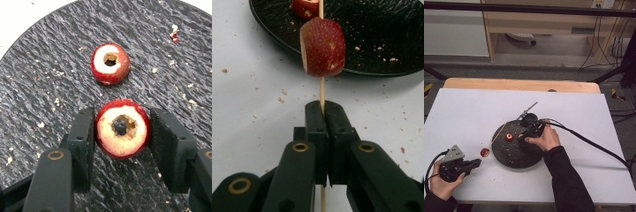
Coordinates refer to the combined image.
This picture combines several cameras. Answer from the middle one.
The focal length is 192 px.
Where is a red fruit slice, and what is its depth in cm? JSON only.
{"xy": [323, 48], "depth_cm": 8.5}
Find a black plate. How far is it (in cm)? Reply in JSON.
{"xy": [397, 40], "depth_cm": 20.4}
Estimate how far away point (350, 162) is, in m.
0.071
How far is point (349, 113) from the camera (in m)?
0.155
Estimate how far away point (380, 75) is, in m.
0.153
